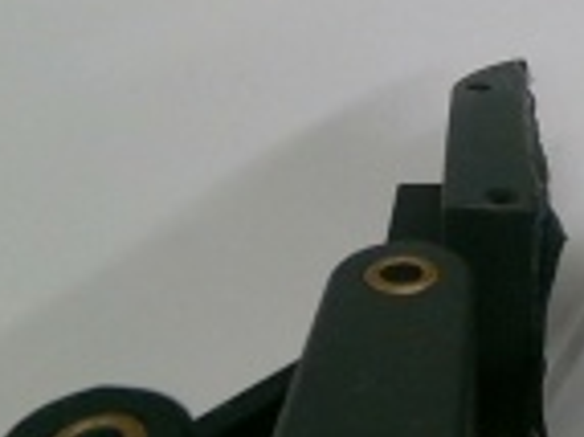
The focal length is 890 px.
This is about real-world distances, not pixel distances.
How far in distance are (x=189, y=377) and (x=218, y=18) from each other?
74 mm

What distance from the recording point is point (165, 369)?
13.6 cm

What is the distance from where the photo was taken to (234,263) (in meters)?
0.15

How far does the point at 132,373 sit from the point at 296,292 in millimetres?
27

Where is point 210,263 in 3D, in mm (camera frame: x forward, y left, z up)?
(149, 12, -7)

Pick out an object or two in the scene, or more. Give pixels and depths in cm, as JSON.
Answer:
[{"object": "lid", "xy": [71, 46], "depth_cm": 17.2}]

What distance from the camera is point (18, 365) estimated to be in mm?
134

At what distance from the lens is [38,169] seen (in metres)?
0.16

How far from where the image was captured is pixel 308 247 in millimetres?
151

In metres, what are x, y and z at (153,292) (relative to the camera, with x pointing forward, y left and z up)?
(0.144, 0.020, -0.011)

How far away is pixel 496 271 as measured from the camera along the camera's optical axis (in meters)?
0.08

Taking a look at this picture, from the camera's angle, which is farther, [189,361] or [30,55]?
[30,55]

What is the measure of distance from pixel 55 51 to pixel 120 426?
11.8 cm

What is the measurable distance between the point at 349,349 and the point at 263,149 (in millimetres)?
100

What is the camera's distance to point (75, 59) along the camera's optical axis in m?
0.17

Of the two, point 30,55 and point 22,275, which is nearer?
point 22,275

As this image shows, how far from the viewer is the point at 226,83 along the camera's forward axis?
0.559 feet
